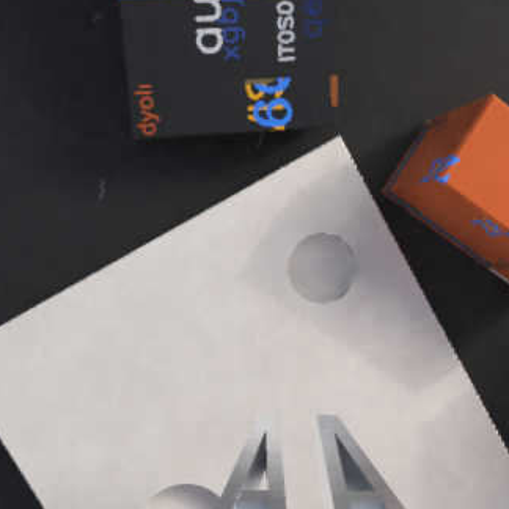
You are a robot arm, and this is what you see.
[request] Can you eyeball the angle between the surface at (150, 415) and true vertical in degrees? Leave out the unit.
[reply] 90
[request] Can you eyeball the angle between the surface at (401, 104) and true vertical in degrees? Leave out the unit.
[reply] 90
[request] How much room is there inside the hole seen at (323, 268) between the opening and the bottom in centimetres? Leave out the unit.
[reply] 0.3
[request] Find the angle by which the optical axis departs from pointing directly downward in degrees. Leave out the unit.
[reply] 9
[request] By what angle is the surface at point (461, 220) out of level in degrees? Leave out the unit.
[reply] 90
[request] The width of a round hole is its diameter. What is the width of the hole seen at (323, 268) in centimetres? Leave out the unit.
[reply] 2.0
